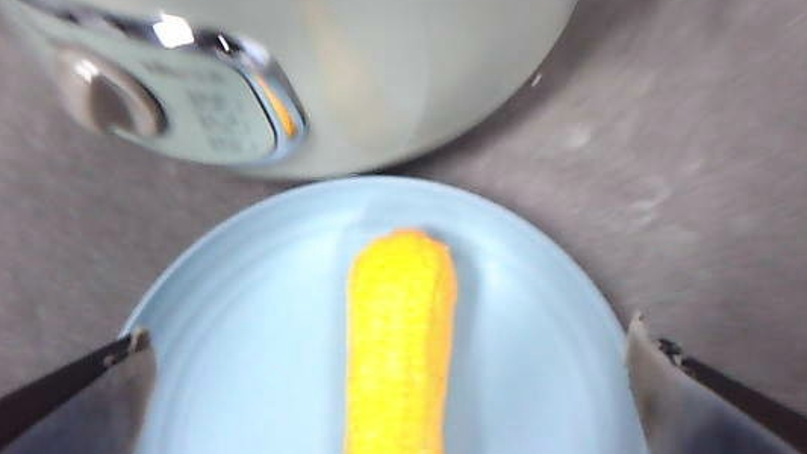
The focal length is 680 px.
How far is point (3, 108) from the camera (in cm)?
34.1
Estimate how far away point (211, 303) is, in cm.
27.7
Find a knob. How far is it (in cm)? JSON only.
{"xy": [103, 97], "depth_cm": 22.6}
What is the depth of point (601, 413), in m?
0.25
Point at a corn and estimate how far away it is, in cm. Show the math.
Pixel: (403, 276)
Edge pixels: (347, 395), (444, 398)
Apparent size = √((444 − 347)² + (398 − 395)²) = 97 px
Real size ≈ 3.4 cm
Distance = focal length × real size / apparent size = 680 × 3.4 / 97 = 23.8 cm
